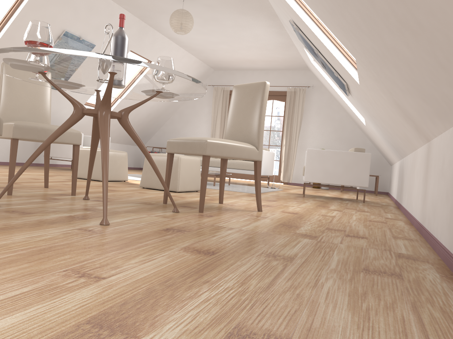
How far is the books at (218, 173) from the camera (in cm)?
596.7
